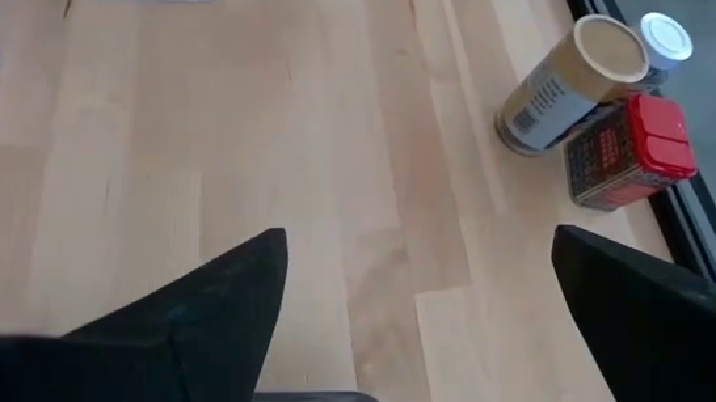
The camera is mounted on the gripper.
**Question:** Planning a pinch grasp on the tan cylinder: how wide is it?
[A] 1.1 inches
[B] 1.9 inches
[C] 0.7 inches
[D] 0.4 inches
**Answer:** [B]

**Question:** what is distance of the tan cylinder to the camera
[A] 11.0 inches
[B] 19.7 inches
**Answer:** [A]

